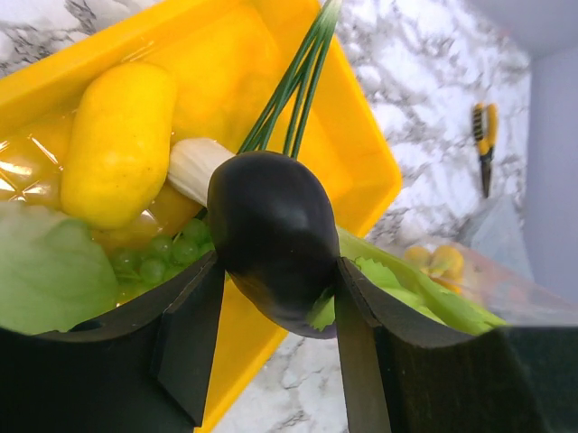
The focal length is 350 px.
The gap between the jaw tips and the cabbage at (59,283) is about 11.5 cm.
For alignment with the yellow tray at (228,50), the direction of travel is left.
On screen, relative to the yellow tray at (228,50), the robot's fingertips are lower.
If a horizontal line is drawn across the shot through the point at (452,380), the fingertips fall above it.
